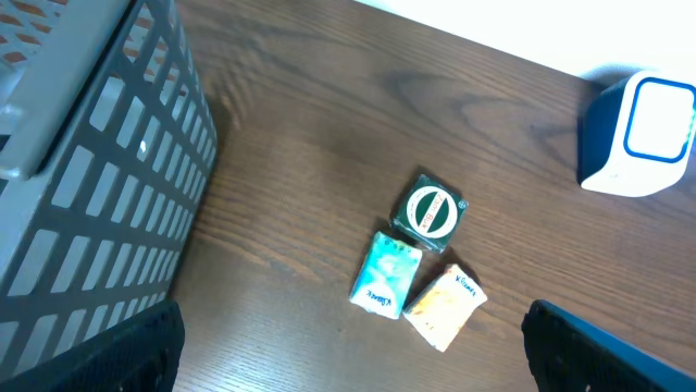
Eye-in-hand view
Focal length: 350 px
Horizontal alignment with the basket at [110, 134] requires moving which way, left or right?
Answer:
Left
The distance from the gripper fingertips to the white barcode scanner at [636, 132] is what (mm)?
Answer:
424 mm
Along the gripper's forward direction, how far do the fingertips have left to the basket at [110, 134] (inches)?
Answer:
3.5 in
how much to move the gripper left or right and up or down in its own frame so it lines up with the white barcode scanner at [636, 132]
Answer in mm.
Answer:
Right: 304 mm, down: 30 mm
